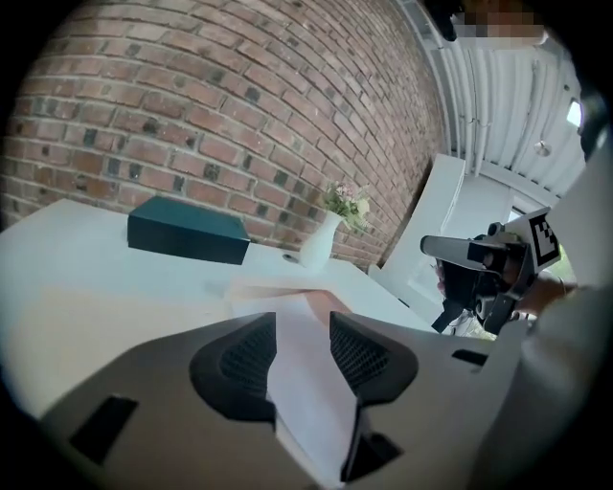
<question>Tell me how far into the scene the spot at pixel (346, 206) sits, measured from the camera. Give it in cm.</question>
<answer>40.9 centimetres</answer>
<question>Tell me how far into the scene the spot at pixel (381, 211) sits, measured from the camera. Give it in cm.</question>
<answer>89.3 centimetres</answer>
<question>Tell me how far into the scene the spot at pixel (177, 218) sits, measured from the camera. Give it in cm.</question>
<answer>23.1 centimetres</answer>
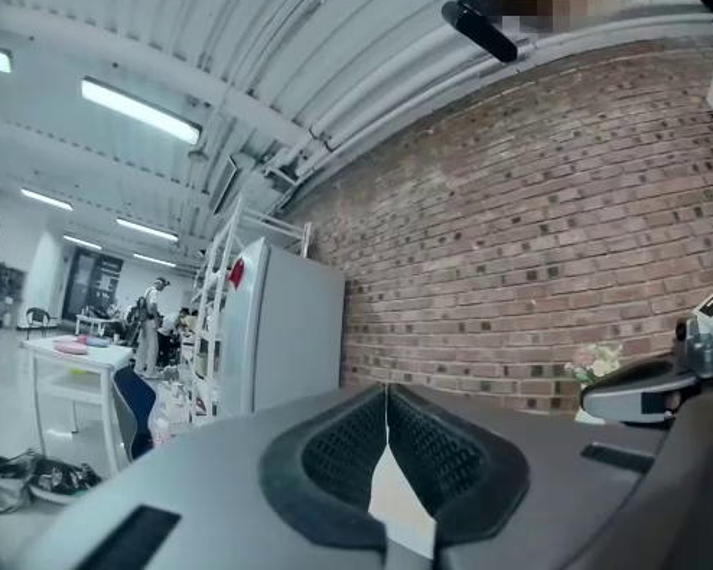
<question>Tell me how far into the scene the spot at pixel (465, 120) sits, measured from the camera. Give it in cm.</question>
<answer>102.7 centimetres</answer>
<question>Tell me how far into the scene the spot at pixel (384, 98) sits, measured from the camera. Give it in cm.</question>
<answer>118.4 centimetres</answer>
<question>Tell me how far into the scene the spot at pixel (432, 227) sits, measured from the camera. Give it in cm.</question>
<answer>107.5 centimetres</answer>
